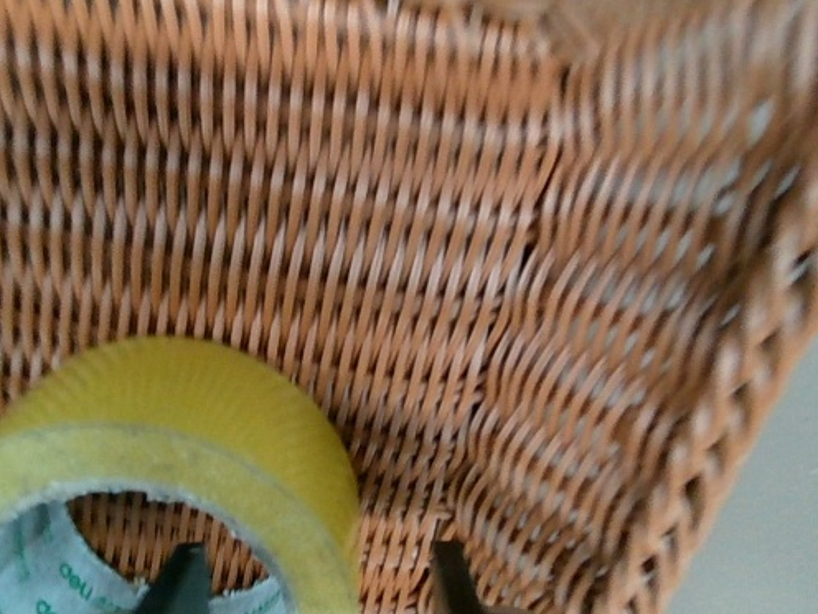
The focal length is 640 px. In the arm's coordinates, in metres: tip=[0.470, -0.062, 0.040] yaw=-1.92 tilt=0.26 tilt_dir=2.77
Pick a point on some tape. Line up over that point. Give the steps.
Tape: pixel (178, 420)
Going straight down, the gripper lands at: (317, 571)
Error right in the image ≈ -0.029 m
Error up in the image ≈ 0.048 m
Image right, in the arm's axes = (cos(yaw), sin(yaw)) = (cos(-1.92), sin(-1.92)) = (-0.342, -0.940)
Image up, in the arm's axes = (-sin(yaw), cos(yaw)) = (0.940, -0.342)
Move = error right * image right + error up * image up = -0.029 * (-0.342, -0.940) + 0.048 * (0.940, -0.342) = (0.055, 0.011) m
Target = tip + move = (0.470, -0.062) + (0.055, 0.011) = (0.525, -0.051) m
Length of the move = sqrt(0.055^2 + 0.011^2) = 0.056 m
Lined up before the move (within 0.02 m)? 0.056 >= 0.02, so no
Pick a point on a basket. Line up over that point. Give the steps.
Basket: pixel (533, 200)
Going straight down, the gripper lands at: (317, 571)
Error right in the image ≈ 0.056 m
Error up in the image ≈ 0.089 m
Image right, in the arm's axes = (cos(yaw), sin(yaw)) = (cos(-1.92), sin(-1.92)) = (-0.342, -0.940)
Image up, in the arm's axes = (-sin(yaw), cos(yaw)) = (0.940, -0.342)
Move = error right * image right + error up * image up = 0.056 * (-0.342, -0.940) + 0.089 * (0.940, -0.342) = (0.065, -0.083) m
Target = tip + move = (0.470, -0.062) + (0.065, -0.083) = (0.535, -0.145) m
Length of the move = sqrt(0.065^2 + (-0.083)^2) = 0.105 m
Lined up before the move (within 0.02 m)? 0.105 >= 0.02, so no
